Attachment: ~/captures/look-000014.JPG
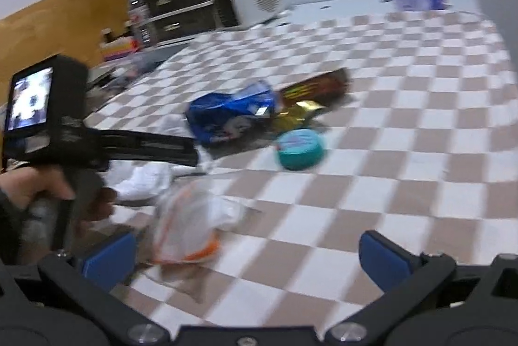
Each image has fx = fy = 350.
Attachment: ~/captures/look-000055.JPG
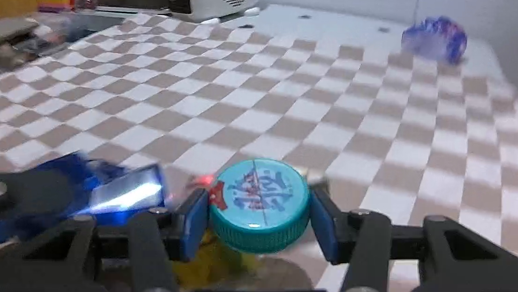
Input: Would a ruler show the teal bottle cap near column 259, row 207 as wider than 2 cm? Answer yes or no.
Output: Yes.
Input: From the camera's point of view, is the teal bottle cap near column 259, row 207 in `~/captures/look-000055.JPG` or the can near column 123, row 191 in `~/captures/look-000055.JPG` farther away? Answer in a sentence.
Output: The can lies farther out.
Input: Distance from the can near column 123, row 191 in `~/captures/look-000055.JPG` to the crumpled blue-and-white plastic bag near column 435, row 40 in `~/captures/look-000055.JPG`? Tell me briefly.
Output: About 49.5 cm, straight-line.
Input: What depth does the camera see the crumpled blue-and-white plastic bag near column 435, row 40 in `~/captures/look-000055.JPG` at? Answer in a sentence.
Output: The crumpled blue-and-white plastic bag near column 435, row 40 in `~/captures/look-000055.JPG` sits about 49.4 cm away.
